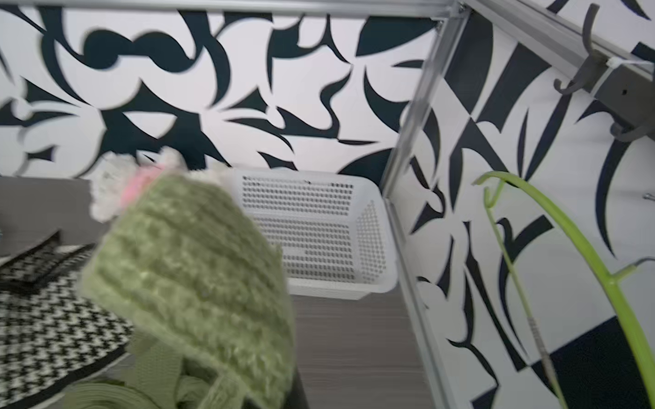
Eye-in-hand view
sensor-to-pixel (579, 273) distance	14.9 inches
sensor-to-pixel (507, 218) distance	19.0 inches
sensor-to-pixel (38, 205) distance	25.8 inches
